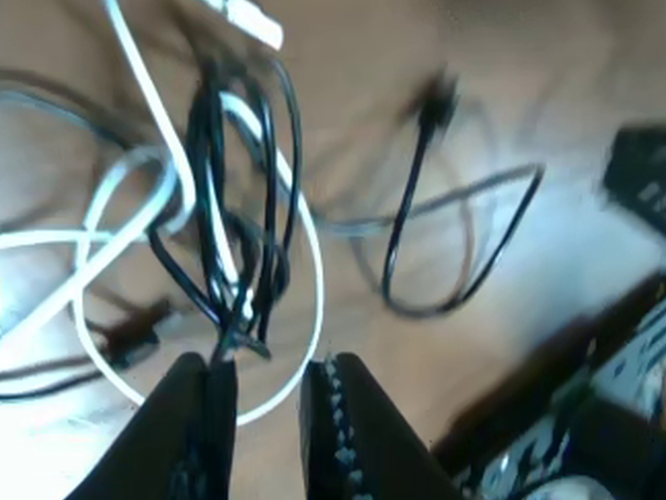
the white plug located at [251, 27] approach-axis distance ahead of gripper: 18.4 centimeters
the white plug located at [251, 27] offset left or right of the gripper: 0.7 centimeters to the left
